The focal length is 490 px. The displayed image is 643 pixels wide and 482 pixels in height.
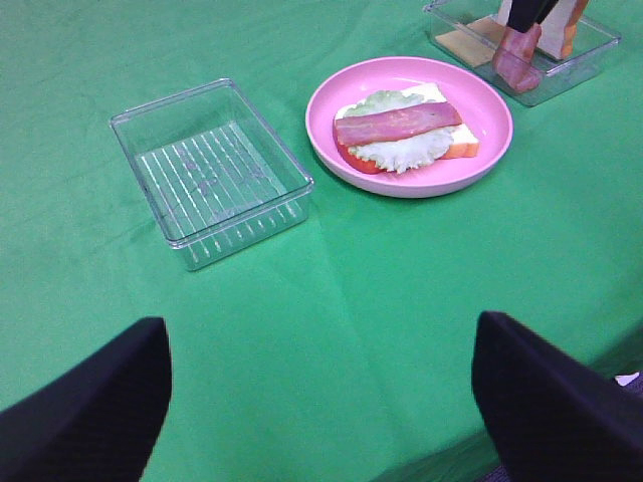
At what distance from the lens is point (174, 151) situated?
533 millimetres

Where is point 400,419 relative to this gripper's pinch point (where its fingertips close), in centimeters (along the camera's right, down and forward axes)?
(5.6, 10.8, 22.6)

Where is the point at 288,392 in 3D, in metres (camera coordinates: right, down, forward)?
(-0.022, 0.125, 0.360)

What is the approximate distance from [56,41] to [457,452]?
2.293 ft

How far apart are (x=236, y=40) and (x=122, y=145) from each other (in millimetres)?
280

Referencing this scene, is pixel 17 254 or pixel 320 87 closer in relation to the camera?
pixel 17 254

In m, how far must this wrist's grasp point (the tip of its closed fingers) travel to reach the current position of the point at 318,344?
0.271

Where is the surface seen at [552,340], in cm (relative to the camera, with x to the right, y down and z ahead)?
(17.8, 9.3, 38.2)

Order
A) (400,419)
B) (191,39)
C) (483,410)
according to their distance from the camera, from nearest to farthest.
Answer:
(483,410) → (400,419) → (191,39)

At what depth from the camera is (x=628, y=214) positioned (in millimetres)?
461

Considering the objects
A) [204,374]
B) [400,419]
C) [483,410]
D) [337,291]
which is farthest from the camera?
[337,291]

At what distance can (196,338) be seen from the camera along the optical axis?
39.0 cm

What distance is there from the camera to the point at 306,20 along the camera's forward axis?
0.707 m

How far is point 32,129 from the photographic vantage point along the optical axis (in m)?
0.565

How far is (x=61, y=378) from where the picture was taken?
0.089 meters

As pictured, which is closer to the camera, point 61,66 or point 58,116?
point 58,116

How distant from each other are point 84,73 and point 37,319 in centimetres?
35.7

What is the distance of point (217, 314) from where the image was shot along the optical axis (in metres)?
0.403

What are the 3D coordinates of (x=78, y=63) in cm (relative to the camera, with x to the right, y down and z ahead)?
(-31.2, -20.1, 64.8)

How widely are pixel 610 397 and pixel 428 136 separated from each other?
1.423ft

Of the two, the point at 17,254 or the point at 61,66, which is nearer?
the point at 17,254

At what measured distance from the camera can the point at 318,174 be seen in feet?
1.657

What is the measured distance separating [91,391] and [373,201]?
0.408 m

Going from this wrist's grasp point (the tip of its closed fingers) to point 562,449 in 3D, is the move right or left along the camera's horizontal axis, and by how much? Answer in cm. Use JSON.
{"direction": "right", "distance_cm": 4.0}

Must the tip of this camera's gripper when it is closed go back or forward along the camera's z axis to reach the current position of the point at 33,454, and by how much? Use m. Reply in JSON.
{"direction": "back", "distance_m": 0.055}

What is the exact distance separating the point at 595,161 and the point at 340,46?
0.340 meters

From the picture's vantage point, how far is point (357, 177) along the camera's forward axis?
0.464m
